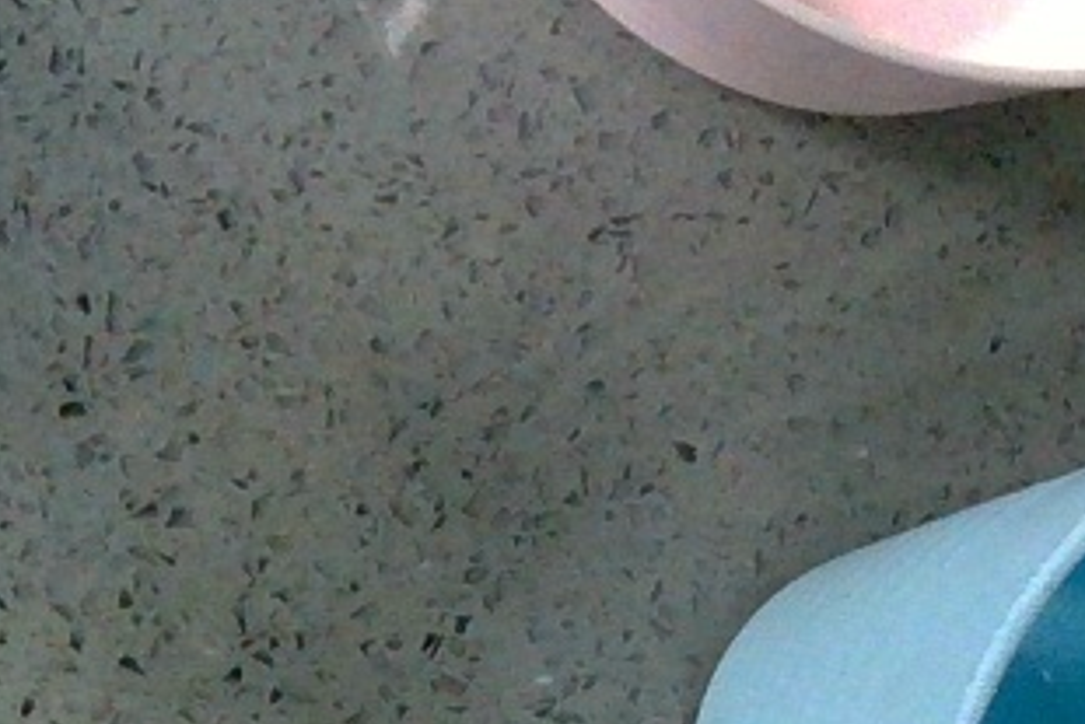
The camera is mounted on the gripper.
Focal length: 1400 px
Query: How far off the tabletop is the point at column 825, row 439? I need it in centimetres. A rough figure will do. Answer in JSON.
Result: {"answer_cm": 0}
